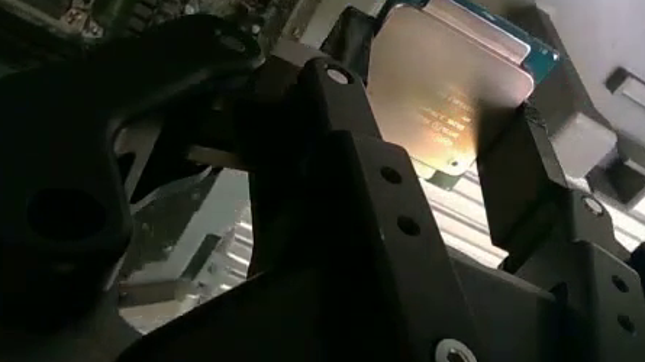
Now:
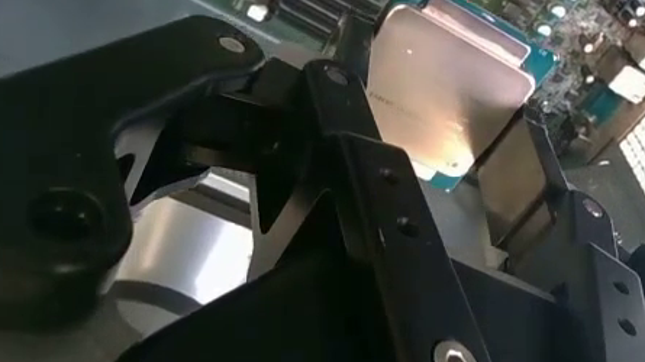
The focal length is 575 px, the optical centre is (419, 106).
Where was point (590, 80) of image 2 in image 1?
hidden
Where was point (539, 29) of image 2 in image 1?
hidden
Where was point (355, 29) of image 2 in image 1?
on the gripper
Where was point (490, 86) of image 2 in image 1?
moved
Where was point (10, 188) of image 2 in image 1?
on the gripper
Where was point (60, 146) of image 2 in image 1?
on the gripper
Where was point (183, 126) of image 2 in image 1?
on the gripper
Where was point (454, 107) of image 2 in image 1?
moved
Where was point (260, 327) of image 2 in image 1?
on the gripper
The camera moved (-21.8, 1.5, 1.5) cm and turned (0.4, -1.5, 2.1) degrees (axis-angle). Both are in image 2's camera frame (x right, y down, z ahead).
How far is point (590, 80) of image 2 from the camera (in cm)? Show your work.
Same point in image 1: hidden, so can't triangulate
Estimated depth ≈ 35.3 cm
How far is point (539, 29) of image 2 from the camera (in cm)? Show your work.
Same point in image 1: hidden, so can't triangulate
Estimated depth ≈ 34.0 cm
